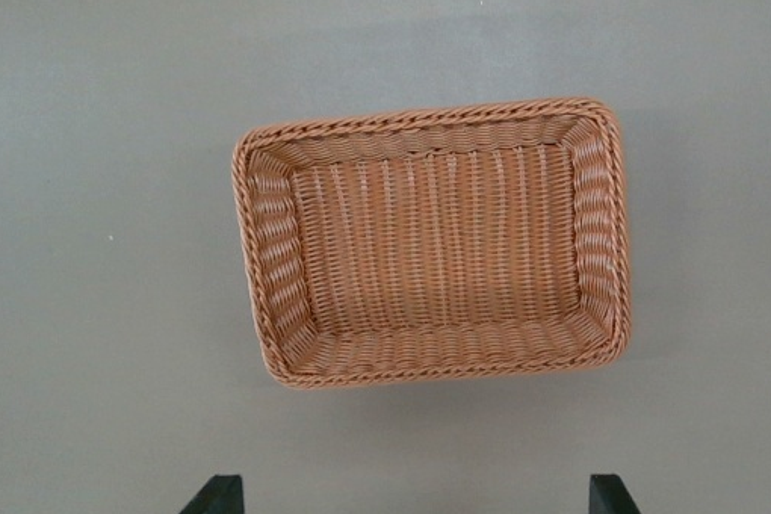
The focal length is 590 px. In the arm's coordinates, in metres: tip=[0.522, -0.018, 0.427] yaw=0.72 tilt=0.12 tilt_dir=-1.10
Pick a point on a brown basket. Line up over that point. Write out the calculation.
Brown basket: at (431, 244)
Going straight down, the gripper lands at: (457, 242)
Error right in the image ≈ -0.025 m
Error up in the image ≈ -0.002 m
Image right, in the arm's axes = (cos(yaw), sin(yaw)) = (cos(0.72), sin(0.72)) = (0.752, 0.659)
Image up, in the arm's axes = (-sin(yaw), cos(yaw)) = (-0.659, 0.752)
Move = error right × image right + error up × image up = -0.025 × (0.752, 0.659) + (-0.002) × (-0.659, 0.752) = (-0.017, -0.018) m
Goal = tip + move = (0.522, -0.018) + (-0.017, -0.018) = (0.505, -0.036) m
Length of the move = √((-0.017)² + (-0.018)²) = 0.025 m
Lined up before the move (within 0.02 m)? 0.025 ≥ 0.02, so no
